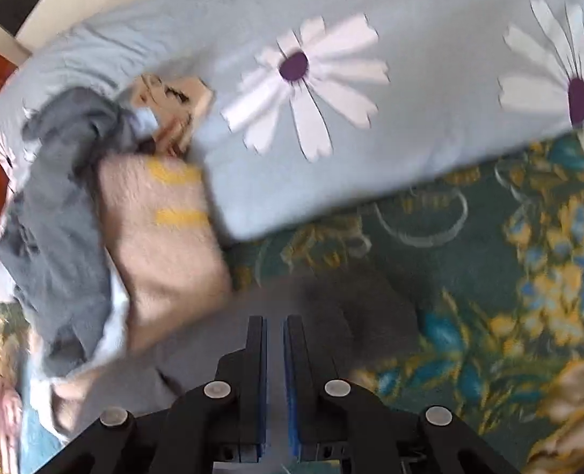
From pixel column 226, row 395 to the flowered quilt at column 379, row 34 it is 12.7 inches.
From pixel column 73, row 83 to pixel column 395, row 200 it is 29.3 inches.
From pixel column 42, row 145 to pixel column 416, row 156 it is 14.2 inches.
